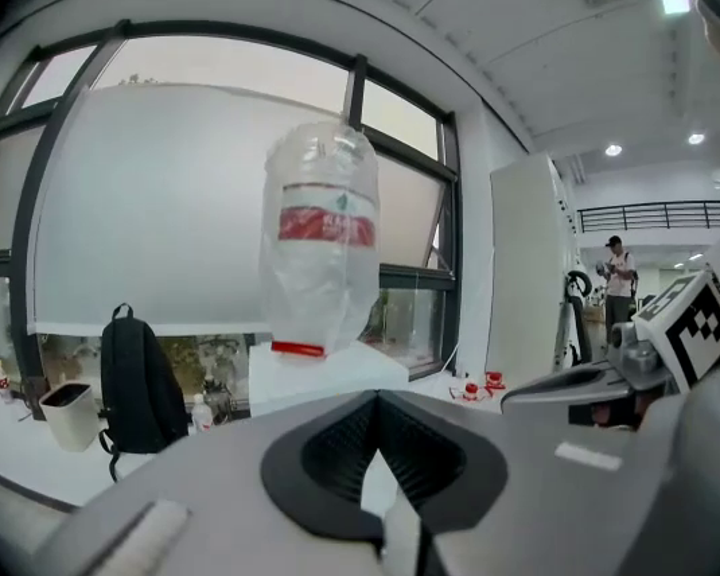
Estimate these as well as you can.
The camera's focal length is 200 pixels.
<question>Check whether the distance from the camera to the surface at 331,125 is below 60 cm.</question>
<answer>Yes</answer>
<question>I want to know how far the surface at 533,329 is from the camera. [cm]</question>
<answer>The depth is 90.8 cm.</answer>
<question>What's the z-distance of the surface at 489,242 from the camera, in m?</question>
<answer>Around 1.179 m.</answer>
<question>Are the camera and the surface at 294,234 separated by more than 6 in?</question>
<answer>Yes</answer>
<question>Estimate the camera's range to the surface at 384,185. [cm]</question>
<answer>It's roughly 119.6 cm from the lens.</answer>
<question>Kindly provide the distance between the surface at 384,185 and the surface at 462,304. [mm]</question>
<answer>That's roughly 982 mm.</answer>
